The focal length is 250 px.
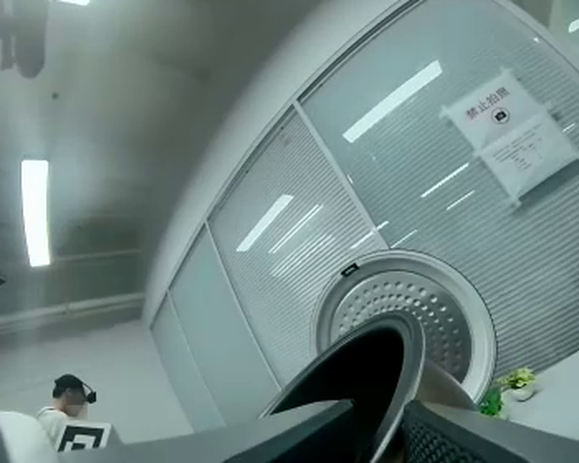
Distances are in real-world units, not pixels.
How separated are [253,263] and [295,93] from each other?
1.04 meters

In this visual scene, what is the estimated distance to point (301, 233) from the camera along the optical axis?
4.409ft

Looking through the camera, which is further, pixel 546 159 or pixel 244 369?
pixel 244 369

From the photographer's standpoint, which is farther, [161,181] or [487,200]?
[161,181]

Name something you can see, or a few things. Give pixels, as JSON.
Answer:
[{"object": "inner pot", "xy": [378, 367]}]

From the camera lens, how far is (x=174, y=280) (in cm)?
250.6

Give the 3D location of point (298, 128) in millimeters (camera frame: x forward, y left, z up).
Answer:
(1423, -31, 580)

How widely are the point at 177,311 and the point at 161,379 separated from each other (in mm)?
1223

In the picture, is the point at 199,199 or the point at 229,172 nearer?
the point at 229,172

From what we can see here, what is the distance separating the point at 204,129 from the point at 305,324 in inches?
68.88

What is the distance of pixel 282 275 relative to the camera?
143.9 cm

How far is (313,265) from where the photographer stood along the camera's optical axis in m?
1.28

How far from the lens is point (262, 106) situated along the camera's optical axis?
1.67 metres

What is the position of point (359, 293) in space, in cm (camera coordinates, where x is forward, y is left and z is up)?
(34.0, -9.8, -8.8)

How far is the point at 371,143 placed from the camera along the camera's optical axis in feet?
3.58

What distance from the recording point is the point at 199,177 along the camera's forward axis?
2151 millimetres

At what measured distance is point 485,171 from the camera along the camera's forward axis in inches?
29.19

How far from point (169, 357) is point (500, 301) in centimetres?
330.8
